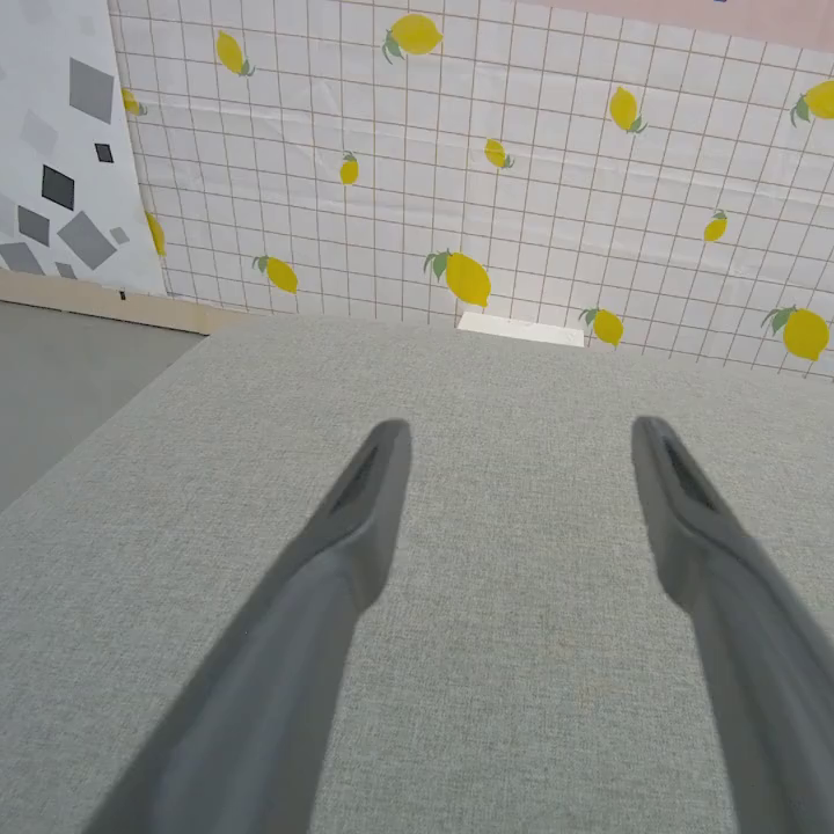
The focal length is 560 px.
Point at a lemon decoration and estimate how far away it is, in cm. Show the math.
Position in the image: (451, 264)
Endpoints: (435, 252), (488, 297)
Size in the image = √((488 − 435)² + (297 − 252)²) = 70 px
True size ≈ 11.8 cm
Distance = focal length × true size ÷ size in the image = 560 × 11.8 ÷ 70 = 94.4 cm
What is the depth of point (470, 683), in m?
0.226
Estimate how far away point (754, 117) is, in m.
0.795
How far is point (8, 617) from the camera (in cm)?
23.9
